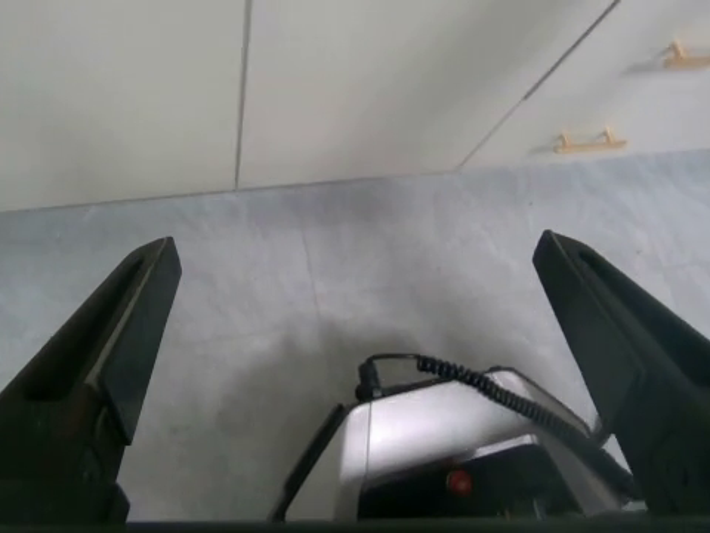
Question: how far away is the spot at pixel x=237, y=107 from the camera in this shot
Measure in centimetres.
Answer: Close to 54.1 centimetres.

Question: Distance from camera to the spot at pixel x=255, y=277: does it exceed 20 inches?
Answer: yep

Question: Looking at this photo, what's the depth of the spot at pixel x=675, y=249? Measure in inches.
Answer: 42.1 inches.

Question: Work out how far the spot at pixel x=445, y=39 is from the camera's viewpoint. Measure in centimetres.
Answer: 50.5 centimetres.

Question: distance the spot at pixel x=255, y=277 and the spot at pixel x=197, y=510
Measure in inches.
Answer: Approximately 14.8 inches.

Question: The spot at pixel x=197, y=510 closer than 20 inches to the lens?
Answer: nope

